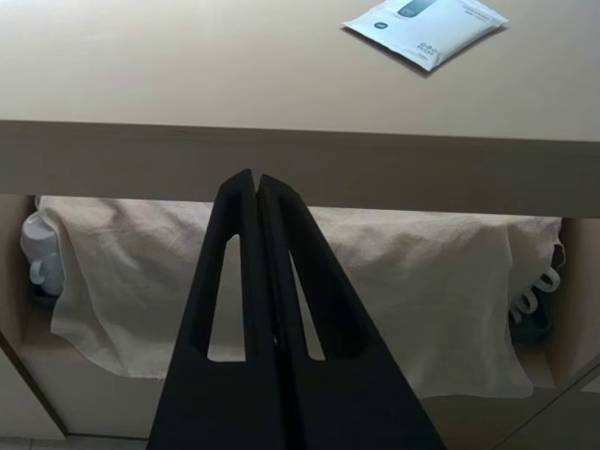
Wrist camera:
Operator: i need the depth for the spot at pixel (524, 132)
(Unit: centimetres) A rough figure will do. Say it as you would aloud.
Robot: Forty-seven centimetres.
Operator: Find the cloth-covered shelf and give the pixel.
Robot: (414, 304)
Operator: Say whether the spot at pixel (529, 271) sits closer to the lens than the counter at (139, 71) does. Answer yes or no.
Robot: No.
